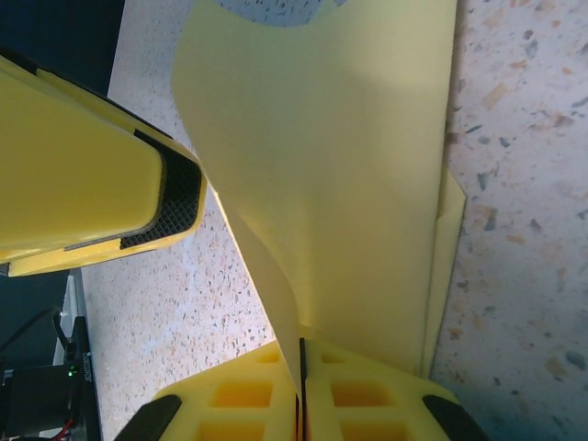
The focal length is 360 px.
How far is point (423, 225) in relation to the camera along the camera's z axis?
0.08 m

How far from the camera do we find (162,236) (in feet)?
0.28

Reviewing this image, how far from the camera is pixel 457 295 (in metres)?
0.08

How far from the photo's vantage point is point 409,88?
0.09 m

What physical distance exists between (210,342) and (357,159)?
0.379ft

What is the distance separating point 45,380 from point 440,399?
0.43 meters

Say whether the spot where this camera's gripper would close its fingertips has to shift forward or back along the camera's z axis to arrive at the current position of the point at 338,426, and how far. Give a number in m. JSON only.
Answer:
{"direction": "back", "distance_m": 0.038}

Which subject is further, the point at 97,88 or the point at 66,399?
the point at 97,88

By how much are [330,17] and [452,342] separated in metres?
0.10

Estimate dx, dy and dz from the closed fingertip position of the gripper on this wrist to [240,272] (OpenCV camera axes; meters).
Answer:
(-0.024, -0.014, 0.058)

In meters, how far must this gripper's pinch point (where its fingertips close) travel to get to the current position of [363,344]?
0.02

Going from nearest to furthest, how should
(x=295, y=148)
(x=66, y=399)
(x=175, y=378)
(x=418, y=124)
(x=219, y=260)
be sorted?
(x=418, y=124)
(x=295, y=148)
(x=219, y=260)
(x=175, y=378)
(x=66, y=399)

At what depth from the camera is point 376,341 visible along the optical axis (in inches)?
3.38

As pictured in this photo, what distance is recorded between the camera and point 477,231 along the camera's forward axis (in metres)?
0.07

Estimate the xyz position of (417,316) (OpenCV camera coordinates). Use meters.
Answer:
(0.027, 0.021, 0.080)

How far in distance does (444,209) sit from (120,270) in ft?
1.04

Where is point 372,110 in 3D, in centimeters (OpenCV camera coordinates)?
(2.0, -2.9, 9.2)

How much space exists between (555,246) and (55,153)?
8.6 cm

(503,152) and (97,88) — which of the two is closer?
(503,152)

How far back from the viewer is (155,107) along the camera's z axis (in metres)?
0.29

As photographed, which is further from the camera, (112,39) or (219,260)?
(112,39)

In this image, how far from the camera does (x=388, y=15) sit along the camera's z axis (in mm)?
93

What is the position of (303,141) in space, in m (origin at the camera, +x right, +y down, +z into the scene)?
(0.002, -0.025, 0.107)

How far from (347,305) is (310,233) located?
0.02m

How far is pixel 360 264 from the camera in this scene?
0.299 feet

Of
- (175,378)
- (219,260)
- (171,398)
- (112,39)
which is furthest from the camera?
(112,39)

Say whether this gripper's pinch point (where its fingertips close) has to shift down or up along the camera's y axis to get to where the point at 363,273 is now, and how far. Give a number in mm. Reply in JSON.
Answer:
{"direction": "up", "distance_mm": 22}
